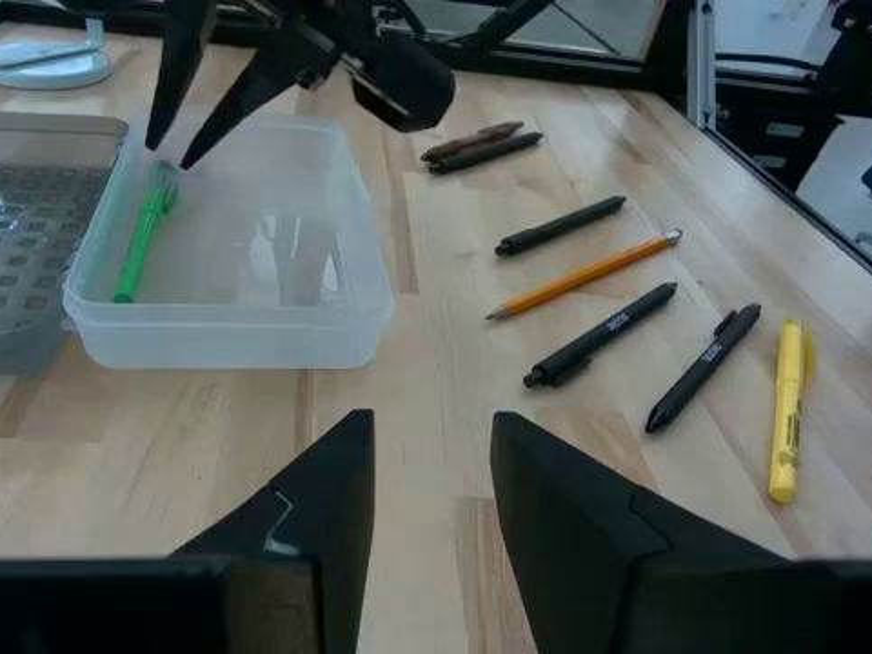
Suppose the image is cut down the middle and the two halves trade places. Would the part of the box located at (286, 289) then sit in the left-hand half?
No
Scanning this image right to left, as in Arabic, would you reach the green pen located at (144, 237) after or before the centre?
After
